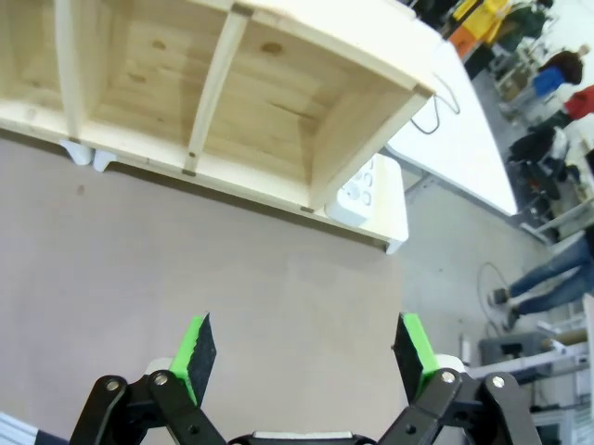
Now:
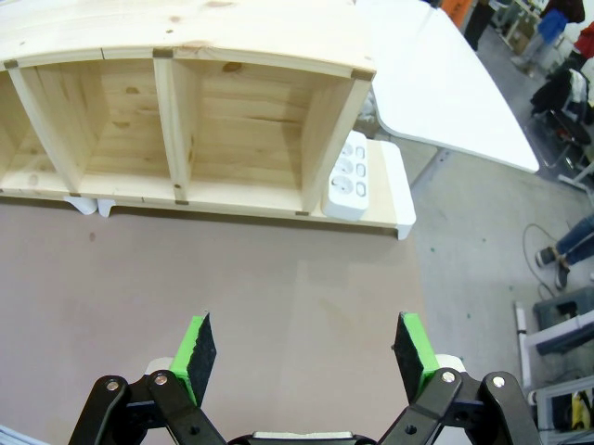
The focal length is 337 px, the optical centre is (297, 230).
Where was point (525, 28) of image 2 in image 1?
[519, 78]
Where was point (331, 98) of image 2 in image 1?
[374, 104]
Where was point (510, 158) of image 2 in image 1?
[491, 197]
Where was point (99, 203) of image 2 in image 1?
[97, 155]
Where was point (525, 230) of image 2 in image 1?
[481, 268]
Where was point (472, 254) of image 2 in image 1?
[428, 282]
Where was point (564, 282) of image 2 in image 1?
[512, 324]
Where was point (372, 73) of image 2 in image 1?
[431, 93]
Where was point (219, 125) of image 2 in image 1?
[238, 103]
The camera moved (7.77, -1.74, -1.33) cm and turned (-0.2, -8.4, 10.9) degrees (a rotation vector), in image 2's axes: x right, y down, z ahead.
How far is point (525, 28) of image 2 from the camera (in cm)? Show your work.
In image 1: (519, 78)
Lens distortion: too large to triangulate
Estimated depth ≈ 366.6 cm
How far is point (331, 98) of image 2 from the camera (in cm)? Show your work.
In image 1: (374, 104)
Lens distortion: too large to triangulate
Estimated depth ≈ 39.0 cm
